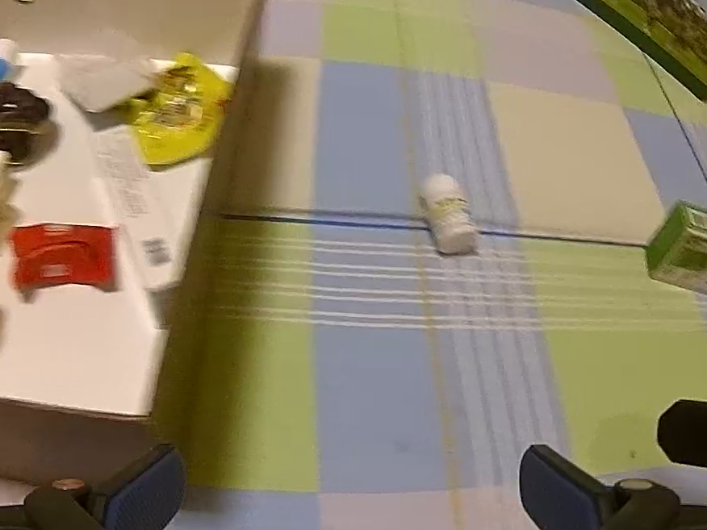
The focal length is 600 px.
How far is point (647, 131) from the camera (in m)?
0.51
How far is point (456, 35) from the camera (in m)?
0.52
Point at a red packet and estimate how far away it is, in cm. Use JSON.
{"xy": [61, 255], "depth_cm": 30.6}
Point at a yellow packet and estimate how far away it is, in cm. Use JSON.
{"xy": [177, 110], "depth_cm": 38.3}
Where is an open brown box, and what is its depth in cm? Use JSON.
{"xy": [223, 36], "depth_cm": 41.4}
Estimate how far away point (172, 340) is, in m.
0.20
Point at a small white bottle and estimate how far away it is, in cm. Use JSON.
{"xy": [449, 215], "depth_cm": 37.1}
